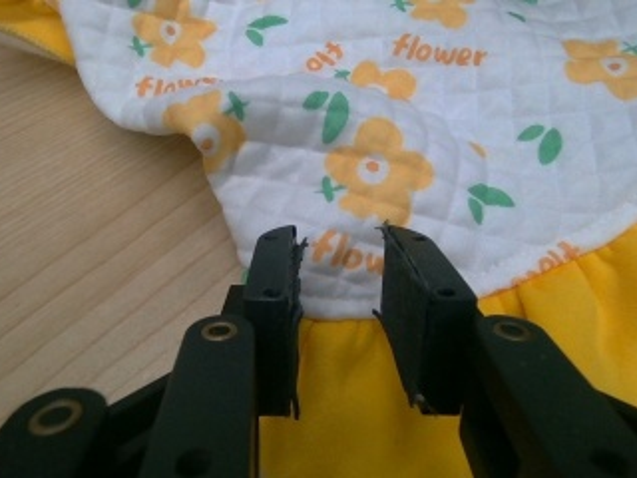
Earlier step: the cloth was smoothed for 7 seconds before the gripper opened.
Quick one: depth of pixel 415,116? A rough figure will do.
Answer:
around 13 centimetres
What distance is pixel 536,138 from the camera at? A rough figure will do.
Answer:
around 13 centimetres
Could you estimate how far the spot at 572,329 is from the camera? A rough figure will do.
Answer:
around 11 centimetres
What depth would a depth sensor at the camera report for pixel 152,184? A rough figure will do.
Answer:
around 14 centimetres
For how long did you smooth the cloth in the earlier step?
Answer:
7 seconds
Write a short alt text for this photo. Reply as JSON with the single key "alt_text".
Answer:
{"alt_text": "Black gripper jaws open over a white quilted fabric with orange flowers and a yellow border, lying on a light wood-grain surface."}
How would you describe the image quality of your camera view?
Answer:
The view is a little soft and grainy, but it is lit well enough to make out the printed pattern.
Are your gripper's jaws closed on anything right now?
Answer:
No, the jaws are open with nothing clearly gripped between them, though they are over or near the fabric.
